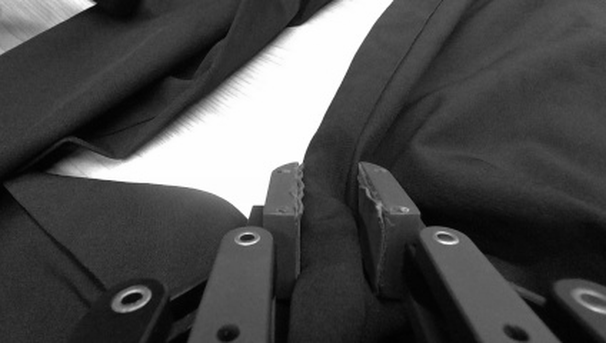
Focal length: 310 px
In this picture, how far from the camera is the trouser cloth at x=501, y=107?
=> Around 0.128 m.
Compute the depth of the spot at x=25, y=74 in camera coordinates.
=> Around 0.165 m.
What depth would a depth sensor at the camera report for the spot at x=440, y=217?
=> Around 0.096 m.
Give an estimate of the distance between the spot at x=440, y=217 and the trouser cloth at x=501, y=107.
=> Around 0.066 m.
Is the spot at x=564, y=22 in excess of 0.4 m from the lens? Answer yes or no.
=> No.
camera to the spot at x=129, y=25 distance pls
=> Around 0.178 m.
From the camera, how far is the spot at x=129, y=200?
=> Around 0.111 m.
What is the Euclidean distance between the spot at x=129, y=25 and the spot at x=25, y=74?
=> Around 0.060 m.
